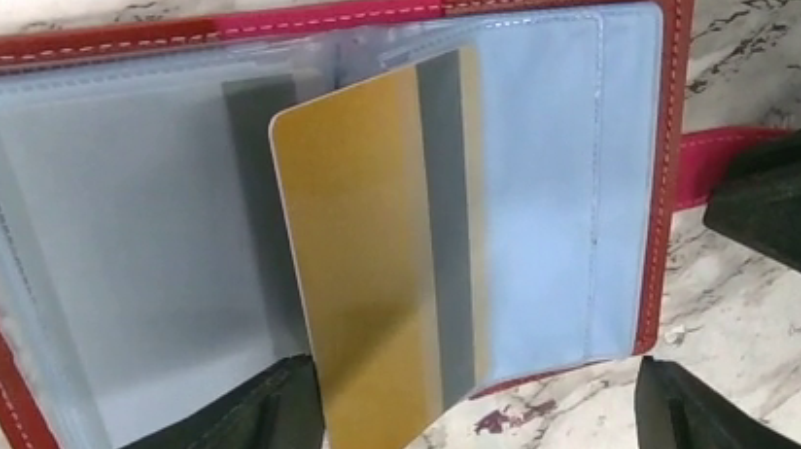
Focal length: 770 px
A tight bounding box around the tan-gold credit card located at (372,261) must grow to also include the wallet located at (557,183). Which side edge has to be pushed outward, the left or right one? right
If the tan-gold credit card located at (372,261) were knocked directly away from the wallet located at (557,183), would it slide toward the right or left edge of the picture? left
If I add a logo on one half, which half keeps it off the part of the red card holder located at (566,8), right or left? left
